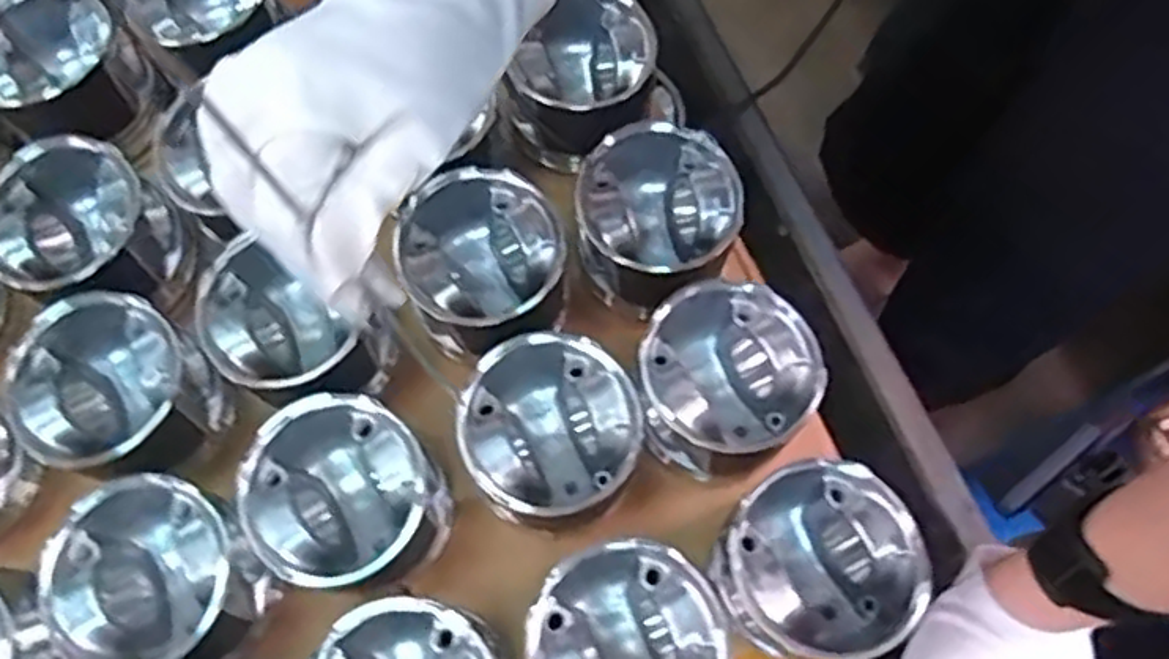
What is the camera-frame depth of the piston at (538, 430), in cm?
47.9
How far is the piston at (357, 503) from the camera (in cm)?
46.4
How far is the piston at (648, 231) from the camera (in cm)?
52.6
